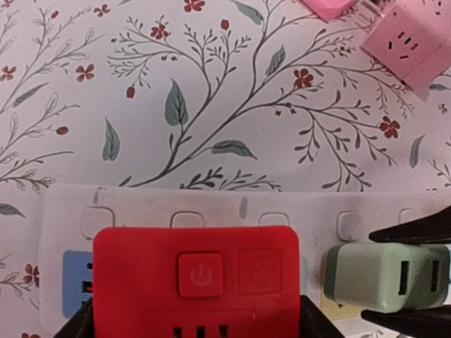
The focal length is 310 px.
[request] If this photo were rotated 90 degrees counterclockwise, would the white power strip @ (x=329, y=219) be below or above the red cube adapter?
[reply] above
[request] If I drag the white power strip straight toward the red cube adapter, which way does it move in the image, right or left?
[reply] left
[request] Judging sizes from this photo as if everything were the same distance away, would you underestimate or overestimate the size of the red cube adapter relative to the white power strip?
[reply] overestimate
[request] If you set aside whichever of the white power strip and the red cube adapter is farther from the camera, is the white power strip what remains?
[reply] no
